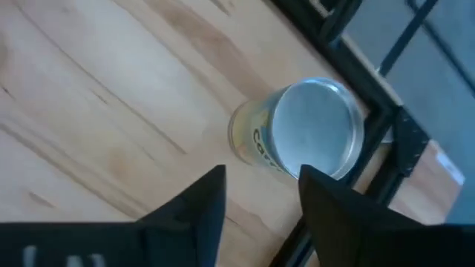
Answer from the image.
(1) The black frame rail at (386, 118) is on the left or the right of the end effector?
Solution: right
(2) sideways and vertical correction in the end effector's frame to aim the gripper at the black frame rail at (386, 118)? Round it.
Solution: 6 inches to the right, then 1 inch down
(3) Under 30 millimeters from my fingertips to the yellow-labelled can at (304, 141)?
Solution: no
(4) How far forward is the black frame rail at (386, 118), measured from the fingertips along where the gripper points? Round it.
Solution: approx. 7 inches
